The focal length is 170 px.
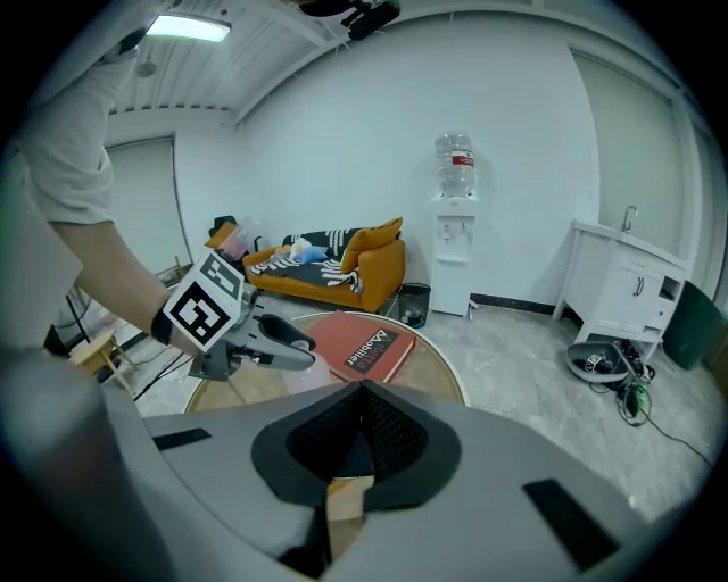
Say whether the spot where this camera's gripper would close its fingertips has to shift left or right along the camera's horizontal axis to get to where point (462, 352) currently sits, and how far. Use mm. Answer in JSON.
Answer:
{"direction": "right", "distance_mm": 597}

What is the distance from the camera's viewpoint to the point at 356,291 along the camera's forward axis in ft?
3.563

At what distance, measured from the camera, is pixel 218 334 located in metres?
0.147

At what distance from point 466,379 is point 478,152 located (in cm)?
153.2

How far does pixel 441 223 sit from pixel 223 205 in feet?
9.386

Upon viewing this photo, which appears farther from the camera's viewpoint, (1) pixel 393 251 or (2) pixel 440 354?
(1) pixel 393 251

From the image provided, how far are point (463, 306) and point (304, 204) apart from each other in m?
1.983

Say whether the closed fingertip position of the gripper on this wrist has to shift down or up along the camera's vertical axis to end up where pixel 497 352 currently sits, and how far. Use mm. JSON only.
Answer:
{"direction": "down", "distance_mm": 326}

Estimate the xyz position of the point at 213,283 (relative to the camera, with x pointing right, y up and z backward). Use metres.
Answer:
(-0.160, 0.008, -0.147)

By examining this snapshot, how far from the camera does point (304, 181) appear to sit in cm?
172.5

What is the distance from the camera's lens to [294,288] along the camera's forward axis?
141.7cm

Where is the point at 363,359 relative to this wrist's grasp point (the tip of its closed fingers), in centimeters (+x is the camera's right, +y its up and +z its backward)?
(0.4, -8.4, -22.2)

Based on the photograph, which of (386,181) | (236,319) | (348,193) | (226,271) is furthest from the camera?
(348,193)

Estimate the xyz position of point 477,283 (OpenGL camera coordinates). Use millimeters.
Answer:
(978, 66, -1339)

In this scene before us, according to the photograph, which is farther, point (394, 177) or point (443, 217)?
point (394, 177)

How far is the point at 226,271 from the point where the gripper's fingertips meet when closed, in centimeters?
19.9

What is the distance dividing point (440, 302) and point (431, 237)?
0.564m

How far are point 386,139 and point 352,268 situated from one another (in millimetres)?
1187

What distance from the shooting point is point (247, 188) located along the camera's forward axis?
2205mm

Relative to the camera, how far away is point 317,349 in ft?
1.198

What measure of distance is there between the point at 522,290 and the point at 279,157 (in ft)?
9.933

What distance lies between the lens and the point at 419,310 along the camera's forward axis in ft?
3.969

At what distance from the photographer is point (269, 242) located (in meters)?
2.457

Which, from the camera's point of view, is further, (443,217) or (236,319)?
(443,217)

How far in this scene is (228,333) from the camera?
0.533 feet

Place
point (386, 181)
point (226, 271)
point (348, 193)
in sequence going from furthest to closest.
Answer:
1. point (348, 193)
2. point (386, 181)
3. point (226, 271)

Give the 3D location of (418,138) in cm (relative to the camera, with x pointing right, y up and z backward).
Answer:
(42.8, 123.2, -107.6)
